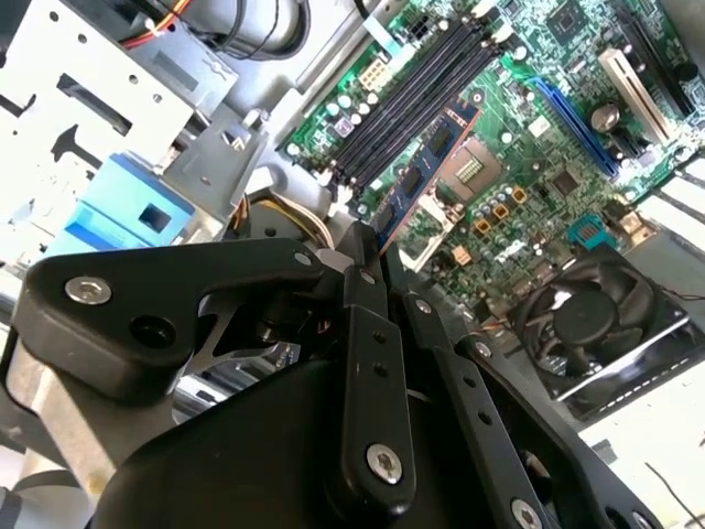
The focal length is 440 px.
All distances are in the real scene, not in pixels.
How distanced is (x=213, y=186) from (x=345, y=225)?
0.17m

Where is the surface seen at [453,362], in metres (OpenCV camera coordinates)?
(0.022, 0.021, 0.095)

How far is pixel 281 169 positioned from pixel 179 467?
1.012 ft

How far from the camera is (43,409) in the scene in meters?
0.07

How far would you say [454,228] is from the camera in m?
0.37

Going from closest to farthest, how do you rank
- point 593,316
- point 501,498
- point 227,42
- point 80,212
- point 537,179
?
point 501,498 < point 80,212 < point 227,42 < point 593,316 < point 537,179

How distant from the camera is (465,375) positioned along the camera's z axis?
0.303ft

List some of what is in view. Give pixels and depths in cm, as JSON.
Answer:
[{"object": "fan", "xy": [583, 314], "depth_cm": 30.0}, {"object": "ram", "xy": [424, 175], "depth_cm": 14.2}]

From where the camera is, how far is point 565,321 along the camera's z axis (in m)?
0.31

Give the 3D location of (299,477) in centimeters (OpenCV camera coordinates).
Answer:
(-0.8, 3.1, 6.2)

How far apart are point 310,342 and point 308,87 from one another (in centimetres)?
25.7

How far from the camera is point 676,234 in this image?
31.8cm

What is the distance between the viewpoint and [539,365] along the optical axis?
0.30 metres

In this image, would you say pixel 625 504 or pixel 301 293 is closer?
pixel 625 504

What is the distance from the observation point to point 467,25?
28.3 cm

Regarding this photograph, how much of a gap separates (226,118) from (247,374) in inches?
6.65

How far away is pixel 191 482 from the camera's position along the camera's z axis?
5.5 cm

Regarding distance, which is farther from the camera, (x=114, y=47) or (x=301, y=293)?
(x=114, y=47)
